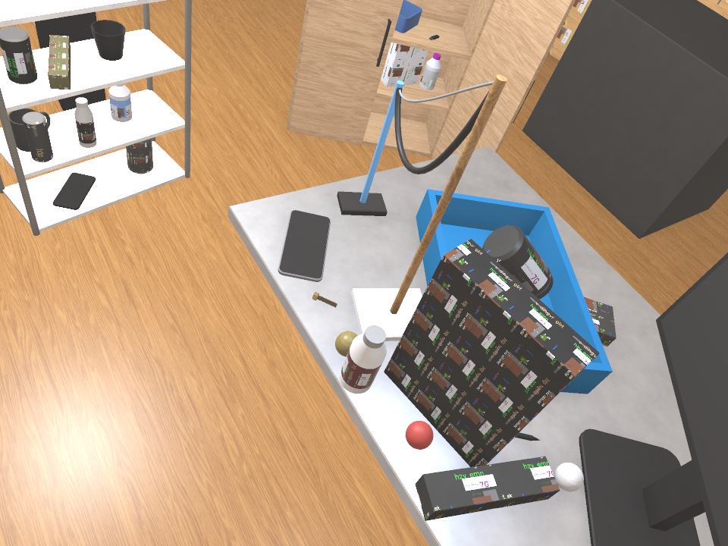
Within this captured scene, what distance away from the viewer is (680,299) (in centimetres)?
86.2

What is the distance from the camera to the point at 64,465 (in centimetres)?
128.4

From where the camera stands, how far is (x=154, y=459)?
1.338 m

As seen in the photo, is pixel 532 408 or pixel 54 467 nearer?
pixel 532 408

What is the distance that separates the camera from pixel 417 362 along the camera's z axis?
2.637ft

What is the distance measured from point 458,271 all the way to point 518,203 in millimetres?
512

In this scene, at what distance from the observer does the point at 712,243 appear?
8.162 feet

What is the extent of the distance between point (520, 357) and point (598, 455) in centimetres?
33.3

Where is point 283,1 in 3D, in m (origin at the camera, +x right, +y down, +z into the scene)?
(-0.432, -1.450, 3.008)

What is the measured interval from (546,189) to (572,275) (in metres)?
1.536

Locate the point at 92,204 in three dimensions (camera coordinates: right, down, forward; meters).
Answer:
(-0.859, -0.217, 1.782)

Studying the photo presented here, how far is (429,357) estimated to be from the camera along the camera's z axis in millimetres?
779

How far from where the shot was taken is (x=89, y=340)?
1.494 m

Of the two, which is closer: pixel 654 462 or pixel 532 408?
pixel 532 408

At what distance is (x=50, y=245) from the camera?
1.659 metres

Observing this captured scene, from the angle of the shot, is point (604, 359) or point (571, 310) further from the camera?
point (571, 310)

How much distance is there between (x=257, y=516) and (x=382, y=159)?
1.476 metres

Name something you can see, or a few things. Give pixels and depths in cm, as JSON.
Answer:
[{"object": "box", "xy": [483, 354], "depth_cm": 69.5}]
